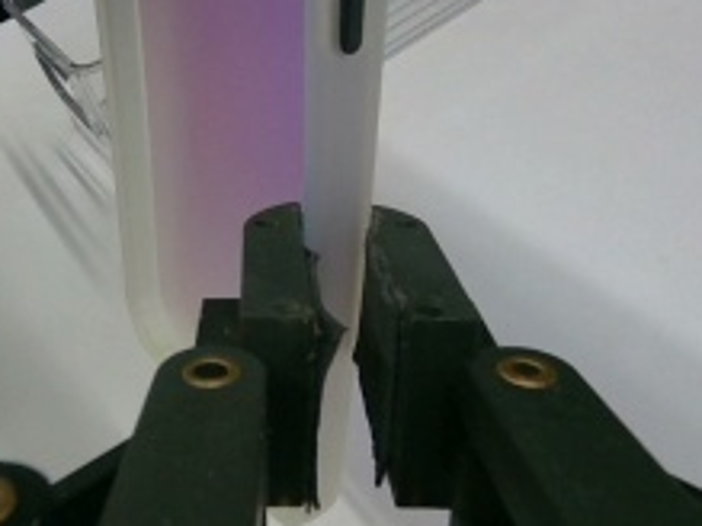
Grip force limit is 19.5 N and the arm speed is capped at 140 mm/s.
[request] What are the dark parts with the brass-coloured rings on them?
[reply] They are the jaws of a gripper.
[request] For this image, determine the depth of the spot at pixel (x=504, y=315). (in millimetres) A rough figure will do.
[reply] 236
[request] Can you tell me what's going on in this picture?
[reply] A black gripper with worn fingertips is closed around the edge of a pale, phone-case-like object with a purple-pink inside, above a white surface.
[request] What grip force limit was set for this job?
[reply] The grip force limit is 19.5 N.
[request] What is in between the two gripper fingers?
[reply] The edge of a pale, phone-case-like object
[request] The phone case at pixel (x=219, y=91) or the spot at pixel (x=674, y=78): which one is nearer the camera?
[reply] phone case at pixel (x=219, y=91)
